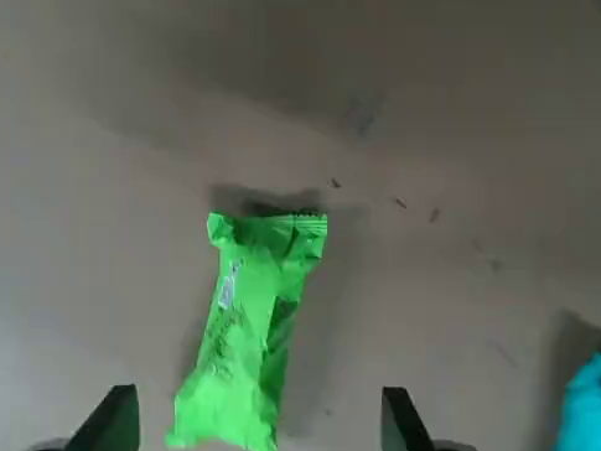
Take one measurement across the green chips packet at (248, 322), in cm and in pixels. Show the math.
True span ≈ 11.2 cm
Opposite edges: (226, 442), (269, 217)
Span in pixels = sqrt((269 - 226)^2 + (442 - 217)^2) = 229 px
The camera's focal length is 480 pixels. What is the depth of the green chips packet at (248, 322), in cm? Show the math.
Distance = focal length * true span / span in pixels = 480 * 11.2 / 229 = 23.5 cm
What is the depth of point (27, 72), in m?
0.27
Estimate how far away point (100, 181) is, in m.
0.26
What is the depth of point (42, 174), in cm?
26.4
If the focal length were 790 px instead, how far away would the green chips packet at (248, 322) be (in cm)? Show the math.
Distance = focal length * true span / span in pixels = 790 * 11.2 / 229 = 38.6 cm
